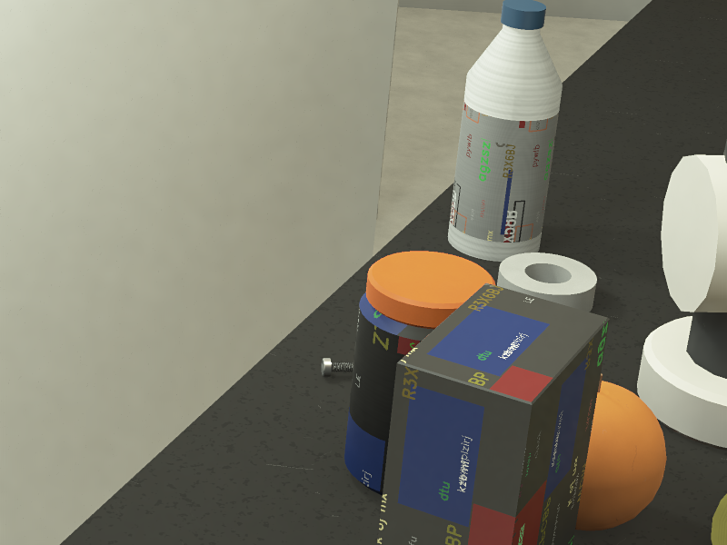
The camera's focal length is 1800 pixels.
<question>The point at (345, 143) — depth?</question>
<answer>7.1 ft from the camera.</answer>
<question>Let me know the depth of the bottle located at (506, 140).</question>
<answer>Close to 4.1 ft.</answer>
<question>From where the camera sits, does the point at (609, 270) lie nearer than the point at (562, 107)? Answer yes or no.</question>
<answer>yes</answer>
